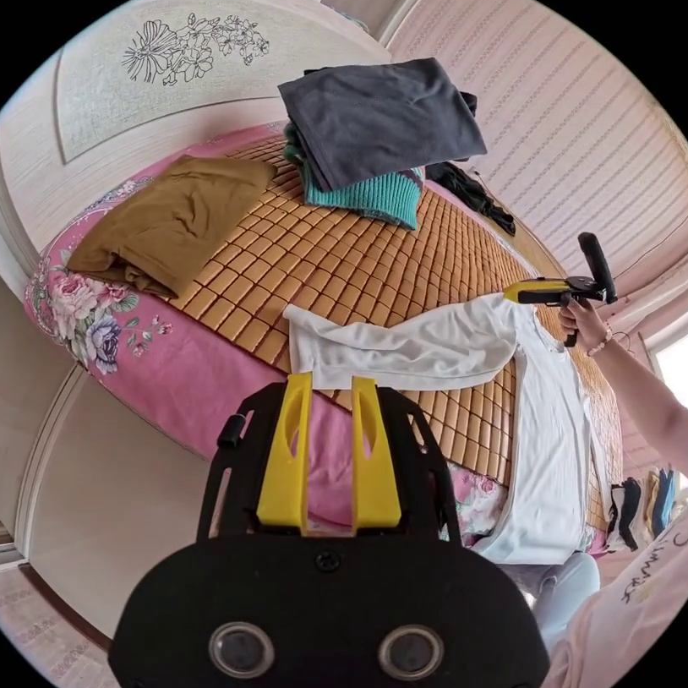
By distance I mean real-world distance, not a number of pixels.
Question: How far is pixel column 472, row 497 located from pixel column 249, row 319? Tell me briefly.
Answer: Somewhere around 0.376 metres.

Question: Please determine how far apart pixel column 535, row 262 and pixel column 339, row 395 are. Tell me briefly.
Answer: 1.385 metres

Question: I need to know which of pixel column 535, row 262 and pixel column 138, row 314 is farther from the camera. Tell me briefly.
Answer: Looks like pixel column 535, row 262.

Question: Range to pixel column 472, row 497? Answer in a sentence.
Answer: It's about 0.257 metres away.

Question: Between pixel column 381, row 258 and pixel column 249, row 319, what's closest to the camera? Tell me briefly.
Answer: Pixel column 249, row 319, by the look of it.

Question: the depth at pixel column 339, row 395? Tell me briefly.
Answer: Maybe 0.266 metres.

